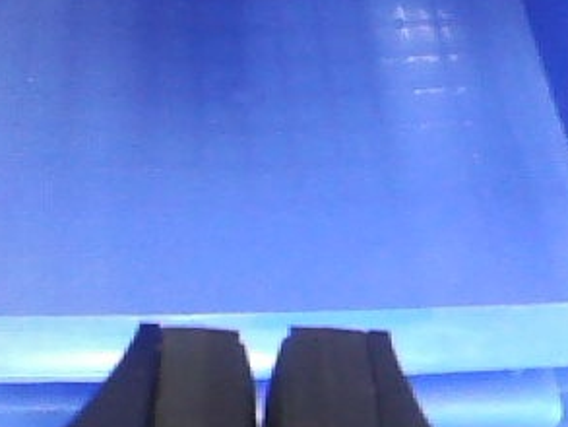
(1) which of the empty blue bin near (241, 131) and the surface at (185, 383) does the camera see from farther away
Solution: empty blue bin near (241, 131)
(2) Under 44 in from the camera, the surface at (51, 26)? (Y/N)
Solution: Y
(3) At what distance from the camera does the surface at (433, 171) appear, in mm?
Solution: 426
